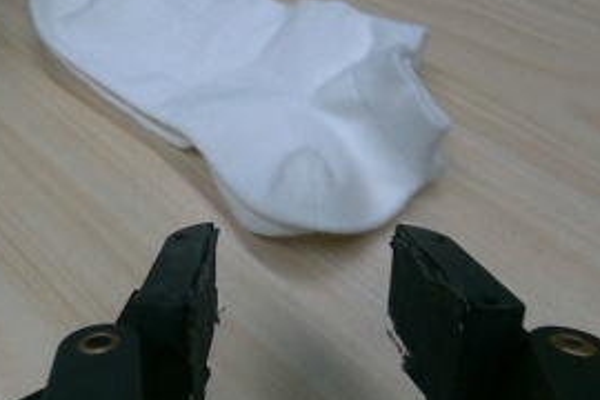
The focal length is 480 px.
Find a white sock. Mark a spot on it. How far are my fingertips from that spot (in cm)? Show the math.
Where the fingertips would meet: at (299, 259), depth: about 11.2 cm
White sock: at (274, 83), depth: about 17.1 cm
Ahead = object depth - fingertip depth = 17.1 - 11.2 = 5.9 cm
Right of the fingertips: about -0.4 cm
Down from the fingertips: about -5.9 cm
Distance = sqrt(ahead^2 + right^2 + down^2) = sqrt(5.9^2 + (-0.4)^2 + (-5.9)^2) = 8.4 cm
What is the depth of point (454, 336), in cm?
7.1
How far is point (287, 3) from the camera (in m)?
0.206
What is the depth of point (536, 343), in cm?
6.5
